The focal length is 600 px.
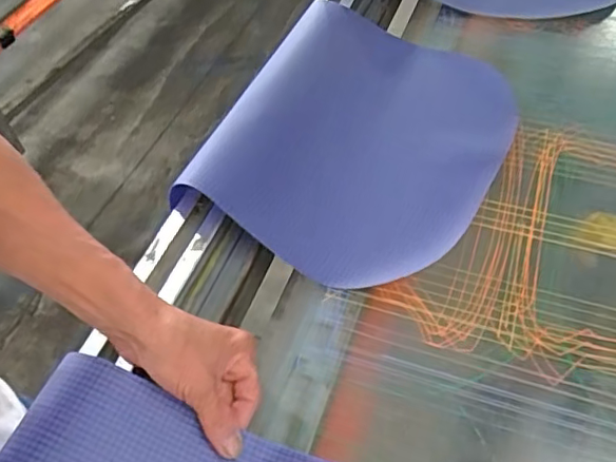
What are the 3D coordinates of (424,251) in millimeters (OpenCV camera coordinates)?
(106, 19, 542)

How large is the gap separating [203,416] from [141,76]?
1.666m

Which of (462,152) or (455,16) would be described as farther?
(455,16)

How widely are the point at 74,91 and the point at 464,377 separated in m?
1.719

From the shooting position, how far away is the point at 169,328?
426 millimetres

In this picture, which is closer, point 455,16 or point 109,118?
point 455,16

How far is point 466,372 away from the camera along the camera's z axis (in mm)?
477

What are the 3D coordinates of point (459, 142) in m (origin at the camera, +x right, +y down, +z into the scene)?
(0.162, -0.094, 0.634)

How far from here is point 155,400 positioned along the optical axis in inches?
17.35

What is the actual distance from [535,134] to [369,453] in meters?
0.380

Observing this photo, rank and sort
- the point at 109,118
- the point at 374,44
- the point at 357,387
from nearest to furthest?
the point at 357,387 < the point at 374,44 < the point at 109,118

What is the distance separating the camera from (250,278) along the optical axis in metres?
0.567

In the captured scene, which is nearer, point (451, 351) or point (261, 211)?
point (451, 351)

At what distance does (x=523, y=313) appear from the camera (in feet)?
1.661

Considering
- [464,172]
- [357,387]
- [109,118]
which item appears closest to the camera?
[357,387]

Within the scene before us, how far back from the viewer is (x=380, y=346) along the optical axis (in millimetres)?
496

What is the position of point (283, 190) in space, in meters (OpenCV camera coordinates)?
(-0.024, -0.040, 0.587)

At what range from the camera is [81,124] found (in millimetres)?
1743

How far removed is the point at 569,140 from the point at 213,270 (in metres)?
0.392

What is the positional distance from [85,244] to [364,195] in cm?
27.4

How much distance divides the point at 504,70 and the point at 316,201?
311 mm

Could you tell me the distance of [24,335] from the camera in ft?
4.465

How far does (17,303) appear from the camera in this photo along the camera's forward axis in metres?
1.398
